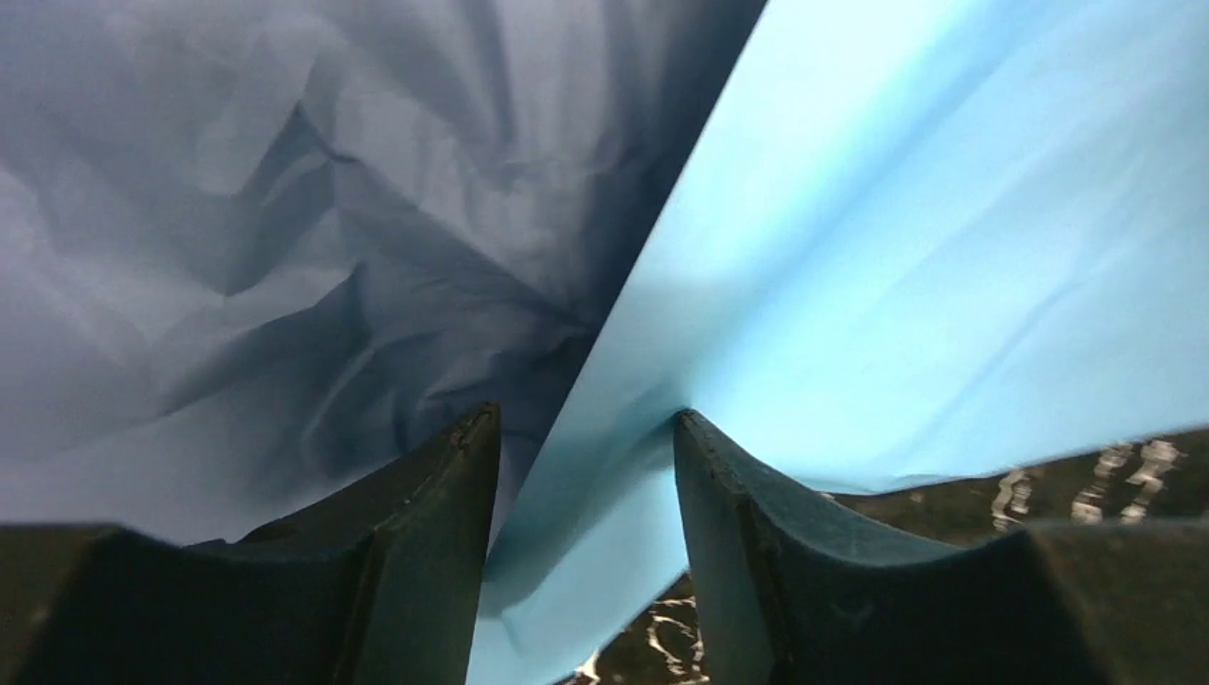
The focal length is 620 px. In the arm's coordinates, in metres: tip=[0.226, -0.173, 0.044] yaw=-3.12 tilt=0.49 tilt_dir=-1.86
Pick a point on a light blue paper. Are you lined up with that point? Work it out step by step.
Light blue paper: pixel (917, 286)
Spot straight below the gripper: (583, 421)
Offset right in the picture ≈ 0.092 m
Offset up in the picture ≈ 0.026 m
Picture right, in the arm's axes = (cos(yaw), sin(yaw)) = (cos(-3.12), sin(-3.12)) = (-1.000, -0.022)
Picture up, in the arm's axes = (-sin(yaw), cos(yaw)) = (0.022, -1.000)
Move = offset right * picture right + offset up * picture up = 0.092 * (-1.000, -0.022) + 0.026 * (0.022, -1.000) = (-0.091, -0.028) m
New position = tip + move = (0.226, -0.173) + (-0.091, -0.028) = (0.135, -0.201) m
Distance to move = sqrt((-0.091)^2 + (-0.028)^2) = 0.095 m
Lined up (within 0.02 m)? 0.095 >= 0.02, so no
